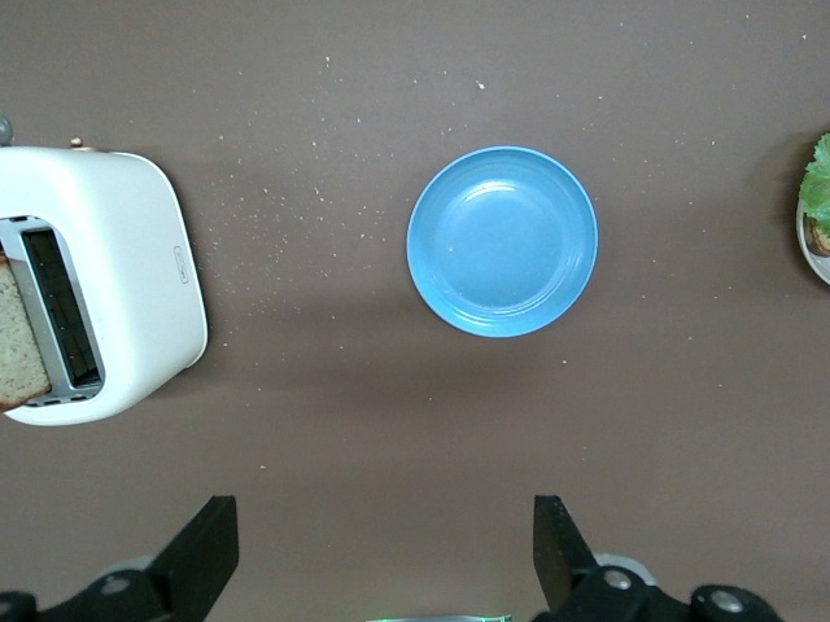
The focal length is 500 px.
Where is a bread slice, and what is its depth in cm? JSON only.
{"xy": [23, 381], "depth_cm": 38.1}
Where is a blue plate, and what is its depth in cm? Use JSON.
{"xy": [502, 226], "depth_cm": 53.2}
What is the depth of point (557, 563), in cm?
12.3
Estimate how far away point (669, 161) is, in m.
0.52
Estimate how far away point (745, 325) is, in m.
0.57
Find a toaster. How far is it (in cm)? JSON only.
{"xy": [94, 236], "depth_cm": 38.1}
